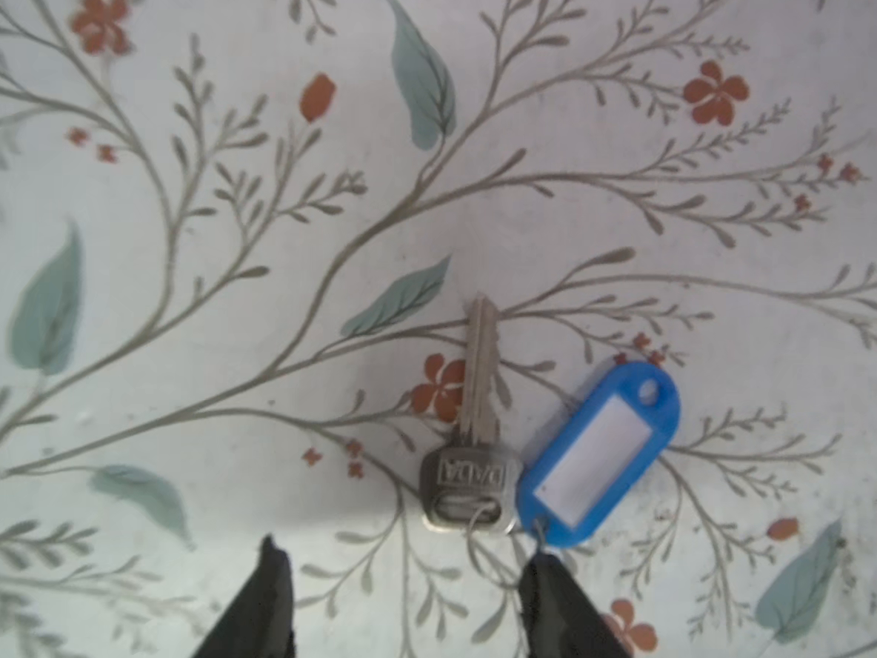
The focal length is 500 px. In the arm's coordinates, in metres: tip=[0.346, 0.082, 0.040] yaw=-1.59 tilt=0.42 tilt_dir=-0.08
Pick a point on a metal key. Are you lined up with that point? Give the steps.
Metal key: pixel (469, 473)
Spot straight below the gripper: (404, 515)
Error right in the image ≈ 0.016 m
Error up in the image ≈ 0.010 m
Image right, in the arm's axes = (cos(yaw), sin(yaw)) = (cos(-1.59), sin(-1.59)) = (-0.019, -1.000)
Image up, in the arm's axes = (-sin(yaw), cos(yaw)) = (1.000, -0.019)
Move = error right * image right + error up * image up = 0.016 * (-0.019, -1.000) + 0.010 * (1.000, -0.019) = (0.010, -0.016) m
Goal = tip + move = (0.346, 0.082) + (0.010, -0.016) = (0.356, 0.066) m
Distance to move = sqrt(0.010^2 + (-0.016)^2) = 0.019 m
Lined up (within 0.02 m)? 0.019 < 0.02, so yes
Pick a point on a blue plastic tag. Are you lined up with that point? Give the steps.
Blue plastic tag: pixel (618, 433)
Spot straight below the gripper: (404, 515)
Error right in the image ≈ 0.052 m
Error up in the image ≈ 0.019 m
Image right, in the arm's axes = (cos(yaw), sin(yaw)) = (cos(-1.59), sin(-1.59)) = (-0.019, -1.000)
Image up, in the arm's axes = (-sin(yaw), cos(yaw)) = (1.000, -0.019)
Move = error right * image right + error up * image up = 0.052 * (-0.019, -1.000) + 0.019 * (1.000, -0.019) = (0.018, -0.052) m
Goal = tip + move = (0.346, 0.082) + (0.018, -0.052) = (0.364, 0.030) m
Distance to move = sqrt(0.018^2 + (-0.052)^2) = 0.055 m
Lined up (within 0.02 m)? 0.055 >= 0.02, so no
